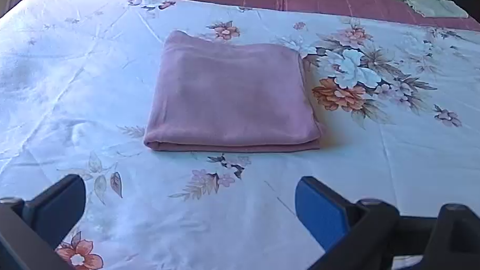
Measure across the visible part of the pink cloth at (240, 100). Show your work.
Real size ≈ 24.3 cm
Endpoints: (155, 88), (314, 111)
Apparent size = √((314 - 155)² + (111 - 88)²) = 161 px
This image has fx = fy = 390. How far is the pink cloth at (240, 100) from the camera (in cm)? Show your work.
Distance from the camera = focal length × real size / apparent size = 390 × 24.3 / 161 = 58.9 cm
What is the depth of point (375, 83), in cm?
66.6
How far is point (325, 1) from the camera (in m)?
1.655
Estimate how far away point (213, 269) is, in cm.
38.1
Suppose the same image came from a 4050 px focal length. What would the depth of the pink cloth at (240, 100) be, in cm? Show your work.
Distance from the camera = focal length × real size / apparent size = 4050 × 24.3 / 161 = 611.3 cm
